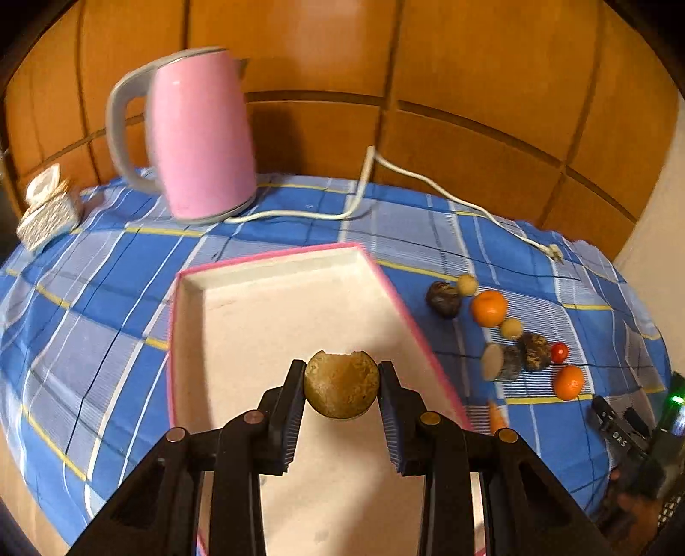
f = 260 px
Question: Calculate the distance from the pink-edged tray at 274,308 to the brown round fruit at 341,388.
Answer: 15.3 centimeters.

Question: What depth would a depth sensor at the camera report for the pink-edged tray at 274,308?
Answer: 24.0 centimeters.

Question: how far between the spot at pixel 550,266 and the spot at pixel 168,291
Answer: 53.8 centimeters.

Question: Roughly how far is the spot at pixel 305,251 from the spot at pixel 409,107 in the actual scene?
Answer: 33.3 centimeters.

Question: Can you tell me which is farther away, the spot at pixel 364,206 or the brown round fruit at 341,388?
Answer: The spot at pixel 364,206.

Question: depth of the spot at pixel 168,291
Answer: 24.4 centimeters.

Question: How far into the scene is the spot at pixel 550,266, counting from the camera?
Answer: 32.6 centimeters.

